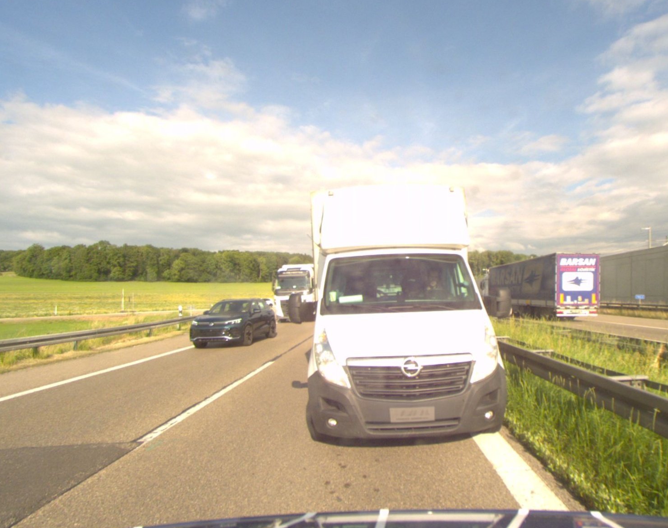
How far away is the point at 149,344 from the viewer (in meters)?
17.2

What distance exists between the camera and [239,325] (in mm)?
14036

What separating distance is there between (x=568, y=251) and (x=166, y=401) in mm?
20604

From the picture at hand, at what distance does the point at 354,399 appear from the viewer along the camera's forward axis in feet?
11.6

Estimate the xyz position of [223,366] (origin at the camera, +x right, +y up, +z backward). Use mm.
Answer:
(-2767, -2655, -10895)

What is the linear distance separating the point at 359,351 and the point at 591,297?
66.0 feet

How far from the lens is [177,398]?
7.42m

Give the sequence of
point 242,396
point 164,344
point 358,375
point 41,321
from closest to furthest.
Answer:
1. point 358,375
2. point 242,396
3. point 164,344
4. point 41,321

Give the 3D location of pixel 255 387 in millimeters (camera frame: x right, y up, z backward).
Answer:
(-1449, -2374, -7952)

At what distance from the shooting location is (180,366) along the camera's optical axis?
36.7 feet

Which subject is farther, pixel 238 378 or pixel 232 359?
pixel 232 359

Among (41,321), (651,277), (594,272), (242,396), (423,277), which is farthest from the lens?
(41,321)

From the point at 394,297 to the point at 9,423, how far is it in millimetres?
6027

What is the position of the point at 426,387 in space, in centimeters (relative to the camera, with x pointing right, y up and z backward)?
(79, -104, -333)

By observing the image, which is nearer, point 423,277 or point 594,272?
point 423,277

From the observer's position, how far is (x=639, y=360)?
226 inches

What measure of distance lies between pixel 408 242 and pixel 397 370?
186 centimetres

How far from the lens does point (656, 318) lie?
956 inches

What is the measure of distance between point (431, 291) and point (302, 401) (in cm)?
239

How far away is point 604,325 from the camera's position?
65.0 ft

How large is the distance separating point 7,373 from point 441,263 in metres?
11.5

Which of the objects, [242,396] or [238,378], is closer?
[242,396]

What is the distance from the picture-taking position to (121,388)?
8.67 metres
